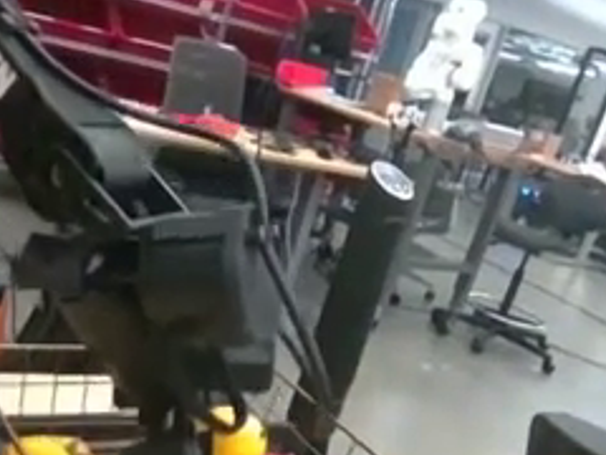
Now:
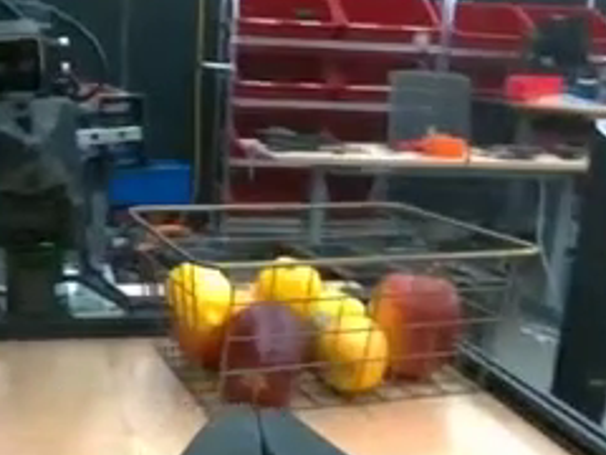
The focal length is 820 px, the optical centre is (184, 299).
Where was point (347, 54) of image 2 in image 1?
[132, 3]
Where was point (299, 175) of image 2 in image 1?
hidden
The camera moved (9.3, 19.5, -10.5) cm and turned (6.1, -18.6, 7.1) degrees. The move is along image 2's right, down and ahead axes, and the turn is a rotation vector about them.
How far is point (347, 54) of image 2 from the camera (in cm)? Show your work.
Same point in image 1: (132, 3)
Lens distortion: small
With the camera's turn undone = (132, 3) rotated by (-6.1, 18.6, -7.1) degrees = (369, 85)
Shift in y = 85 - 54 = 31 px
Pixels from centre = 85 - 299 = -214 px
Depth = (focal length * move down - pixels from centre * move ahead) / shift = (820 * 19.5 - (-214) * (-10.5)) / 31 = (15990 - 2247) / 31 = 13743 / 31 = 443.3 cm
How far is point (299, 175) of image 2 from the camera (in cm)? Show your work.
Same point in image 1: hidden, so can't triangulate
Depth by eye ≈ 380.8 cm
